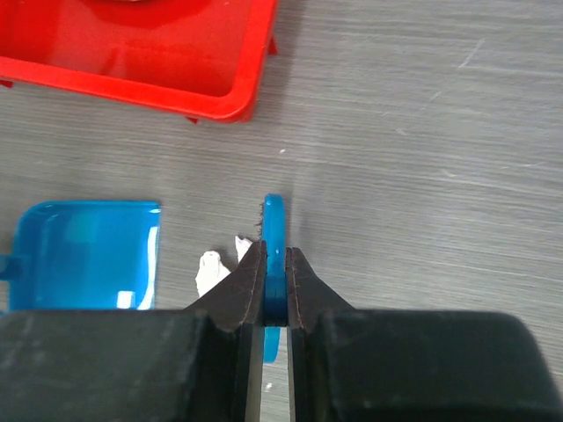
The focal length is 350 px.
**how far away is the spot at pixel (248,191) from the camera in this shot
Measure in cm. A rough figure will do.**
28 centimetres

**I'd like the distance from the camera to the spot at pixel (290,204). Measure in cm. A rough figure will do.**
28 centimetres

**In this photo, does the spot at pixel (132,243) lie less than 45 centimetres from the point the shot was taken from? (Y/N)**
Y

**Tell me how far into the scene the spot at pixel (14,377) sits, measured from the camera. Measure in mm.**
30 millimetres

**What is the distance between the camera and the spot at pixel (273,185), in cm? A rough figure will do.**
28 centimetres

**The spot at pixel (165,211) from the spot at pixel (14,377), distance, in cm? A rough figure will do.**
27 centimetres

